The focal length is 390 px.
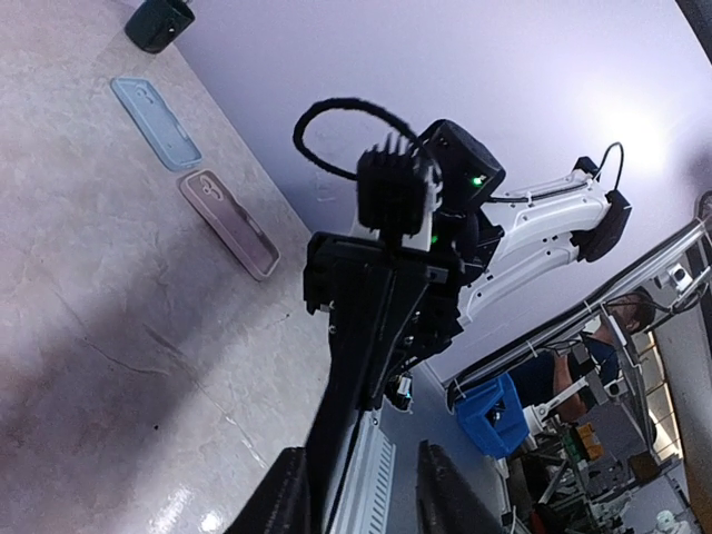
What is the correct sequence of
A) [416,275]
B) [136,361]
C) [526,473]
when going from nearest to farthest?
1. [416,275]
2. [136,361]
3. [526,473]

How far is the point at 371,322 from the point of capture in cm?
19.8

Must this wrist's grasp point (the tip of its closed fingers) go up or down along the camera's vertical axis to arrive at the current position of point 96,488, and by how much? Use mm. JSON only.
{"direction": "down", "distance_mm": 74}

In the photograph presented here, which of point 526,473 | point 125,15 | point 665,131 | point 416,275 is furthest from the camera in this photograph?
point 526,473

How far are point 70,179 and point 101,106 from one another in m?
0.136

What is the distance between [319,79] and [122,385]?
2.051 feet

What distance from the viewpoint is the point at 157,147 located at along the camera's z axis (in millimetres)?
396

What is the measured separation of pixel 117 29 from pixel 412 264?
58.6 centimetres

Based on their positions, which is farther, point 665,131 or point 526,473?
point 526,473

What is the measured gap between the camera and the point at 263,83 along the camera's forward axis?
68.7 cm

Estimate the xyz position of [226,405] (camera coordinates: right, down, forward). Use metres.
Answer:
(-0.107, 0.112, 0.295)

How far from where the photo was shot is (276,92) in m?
0.689

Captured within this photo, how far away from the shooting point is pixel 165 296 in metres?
0.305

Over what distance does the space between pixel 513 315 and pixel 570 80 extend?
47.4 centimetres

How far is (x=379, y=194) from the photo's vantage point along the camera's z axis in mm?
193

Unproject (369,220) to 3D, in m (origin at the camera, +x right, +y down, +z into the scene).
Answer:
(0.007, -0.025, 0.208)

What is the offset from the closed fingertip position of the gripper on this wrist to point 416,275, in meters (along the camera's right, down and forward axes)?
(0.032, -0.046, 0.127)

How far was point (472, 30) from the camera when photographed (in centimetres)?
59.8

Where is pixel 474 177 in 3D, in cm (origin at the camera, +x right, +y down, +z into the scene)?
(8.5, -6.5, 27.2)

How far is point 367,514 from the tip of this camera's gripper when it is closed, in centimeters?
32.4

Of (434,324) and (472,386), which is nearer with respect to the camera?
(434,324)

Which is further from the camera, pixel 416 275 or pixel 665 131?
pixel 665 131

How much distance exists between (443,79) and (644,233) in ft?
1.666

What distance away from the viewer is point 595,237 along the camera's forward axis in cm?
44.2

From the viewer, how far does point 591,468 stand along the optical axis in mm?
3032

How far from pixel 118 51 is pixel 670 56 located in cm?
97.7

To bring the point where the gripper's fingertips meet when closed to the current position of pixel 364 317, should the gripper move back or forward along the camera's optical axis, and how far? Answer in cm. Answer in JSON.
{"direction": "forward", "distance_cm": 10.7}
